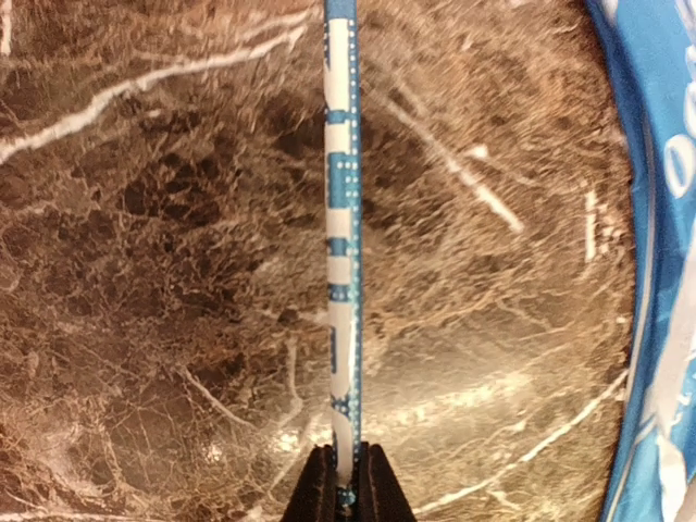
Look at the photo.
From the camera's viewpoint, the closer of point (x=30, y=233) and point (x=608, y=327) is point (x=30, y=233).
A string stretched from point (x=320, y=120) to point (x=30, y=233) would measure 128 mm.
From the lens, point (x=365, y=128) is about 143 mm away.
From the lens, point (x=46, y=207) is about 117 mm away.
Between point (x=320, y=120) and point (x=561, y=15), the object deeper in the scene is point (x=561, y=15).
The camera sees point (x=497, y=185) at a depth of 157 mm.
